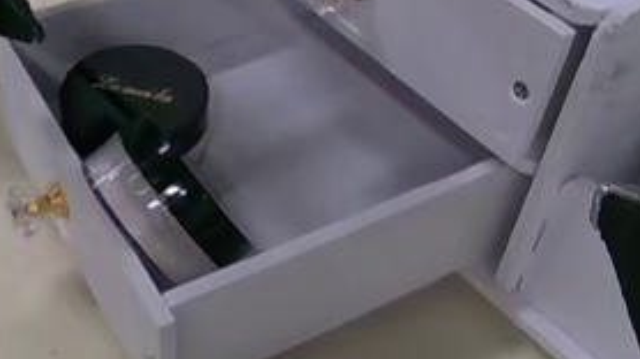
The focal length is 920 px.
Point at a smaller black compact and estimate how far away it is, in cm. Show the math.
Pixel: (125, 86)
Edges: (60, 103), (207, 99)
Size in the image = √((207 − 60)² + (103 − 99)²) = 147 px
Real size ≈ 5.1 cm
Depth = focal length × real size ÷ size in the image = 920 × 5.1 ÷ 147 = 31.9 cm
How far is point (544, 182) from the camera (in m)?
0.271
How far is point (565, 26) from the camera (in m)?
0.240
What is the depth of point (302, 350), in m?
0.297
